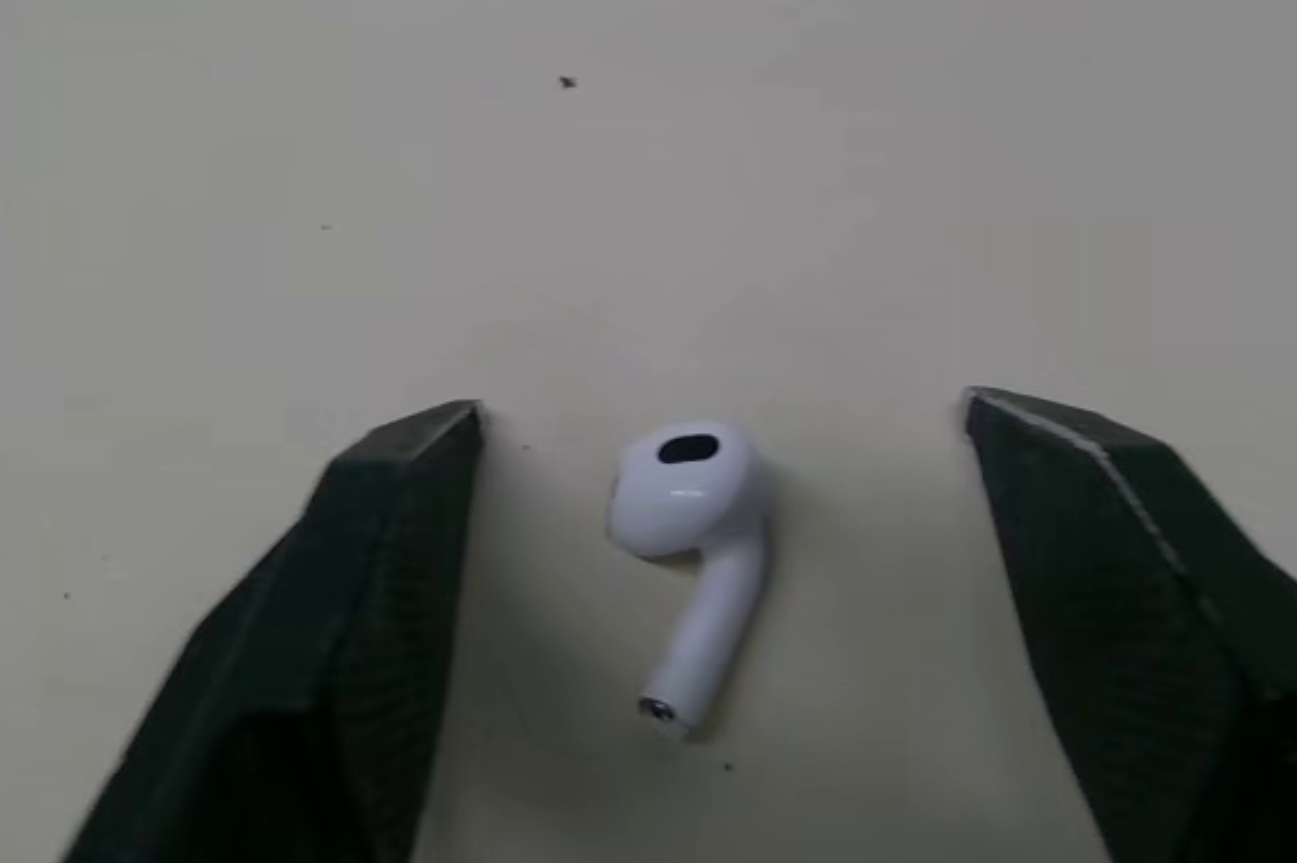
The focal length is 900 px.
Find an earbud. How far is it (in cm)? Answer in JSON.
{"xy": [689, 492], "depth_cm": 9.1}
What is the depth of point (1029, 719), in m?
0.09
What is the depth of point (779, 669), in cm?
9.0
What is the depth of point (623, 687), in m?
0.09
